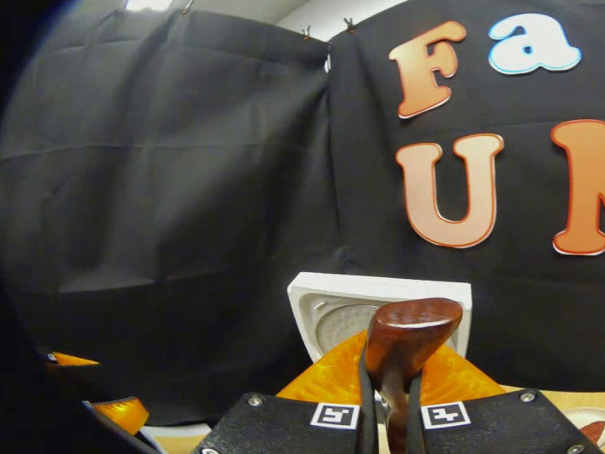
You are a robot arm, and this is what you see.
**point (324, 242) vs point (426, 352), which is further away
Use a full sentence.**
Of the pair point (324, 242) and point (426, 352), the one farther out is point (324, 242).

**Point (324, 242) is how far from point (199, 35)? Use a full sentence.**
The segment joining point (199, 35) and point (324, 242) has a length of 102.9 cm.

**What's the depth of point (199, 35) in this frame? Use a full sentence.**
Point (199, 35) lies at roughly 73.5 cm from the camera.

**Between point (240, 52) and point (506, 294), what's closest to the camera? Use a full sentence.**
Between point (506, 294) and point (240, 52), the nearer to the camera turns out to be point (506, 294).

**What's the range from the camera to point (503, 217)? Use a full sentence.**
Seen from the camera, point (503, 217) lies at a depth of 44.4 cm.

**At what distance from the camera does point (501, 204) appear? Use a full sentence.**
From the lens, point (501, 204) is about 44.4 cm away.

